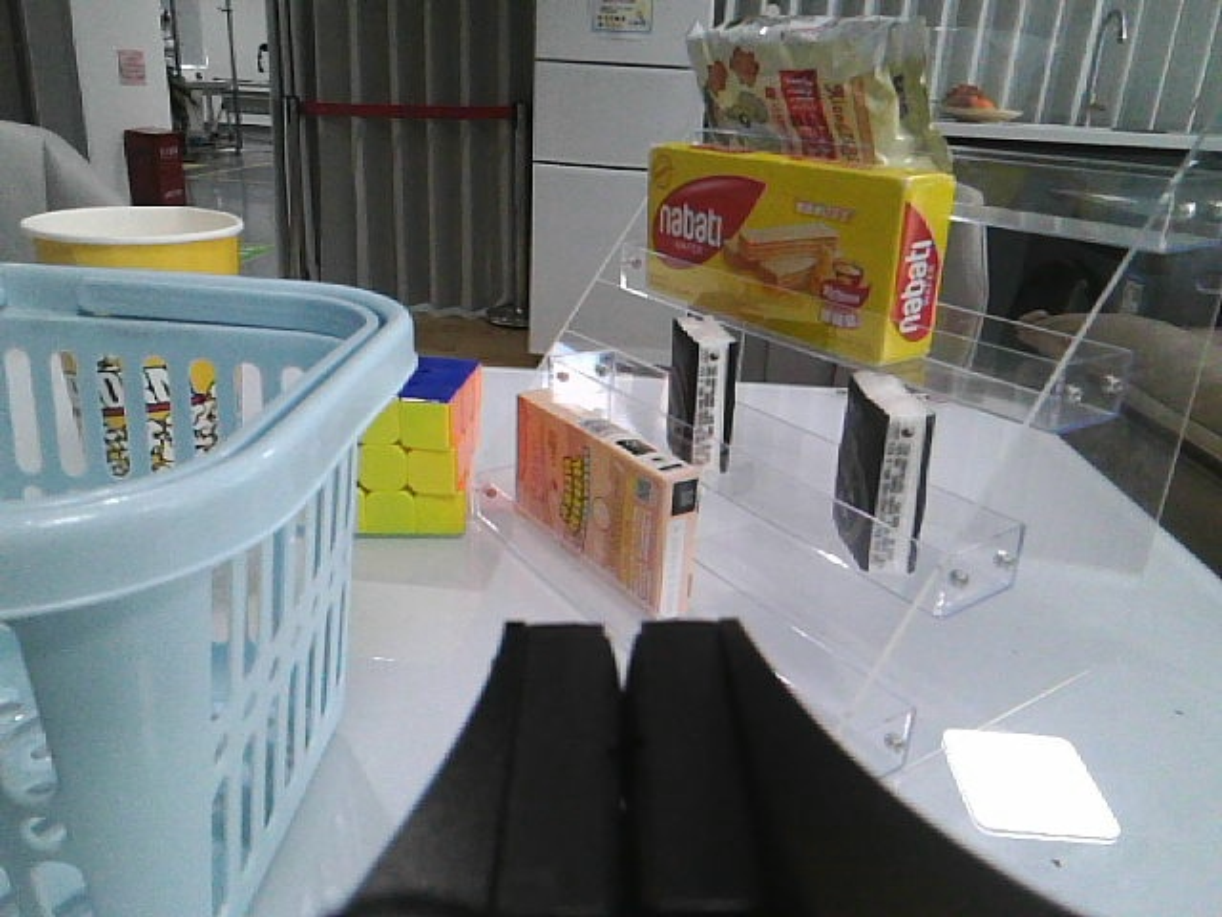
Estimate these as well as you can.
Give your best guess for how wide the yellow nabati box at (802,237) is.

roughly 9.0 cm

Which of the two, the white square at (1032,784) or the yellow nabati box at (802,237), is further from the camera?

the yellow nabati box

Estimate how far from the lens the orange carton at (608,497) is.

roughly 51.5 cm

